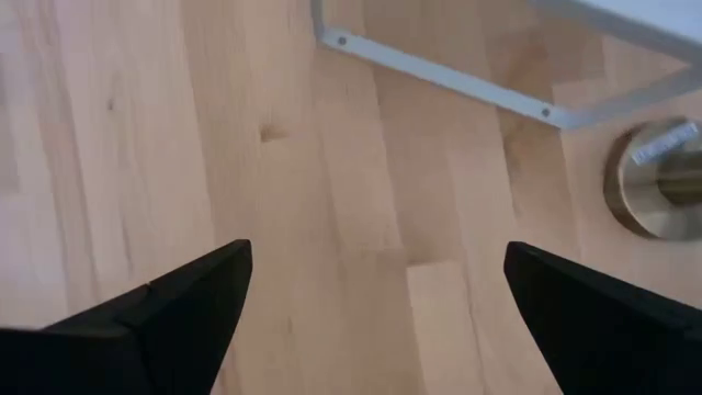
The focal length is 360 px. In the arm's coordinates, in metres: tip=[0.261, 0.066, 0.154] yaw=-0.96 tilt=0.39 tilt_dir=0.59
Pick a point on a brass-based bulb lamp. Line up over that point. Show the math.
Brass-based bulb lamp: at (658, 177)
Going straight down, the gripper lands at: (362, 227)
Error right in the picture ≈ 0.226 m
Error up in the picture ≈ 0.039 m
Picture right, in the arm's axes = (cos(yaw), sin(yaw)) = (cos(-0.96), sin(-0.96)) = (0.574, -0.819)
Picture up, in the arm's axes = (-sin(yaw), cos(yaw)) = (0.819, 0.574)
Move = error right · picture right + error up · picture up = 0.226 · (0.574, -0.819) + 0.039 · (0.819, 0.574) = (0.162, -0.163) m
Goal = tip + move = (0.261, 0.066) + (0.162, -0.163) = (0.423, -0.097) m
Distance to move = √(0.162² + (-0.163)²) = 0.230 m
Lined up before moving (within 0.02 m)? 0.230 ≥ 0.02, so no
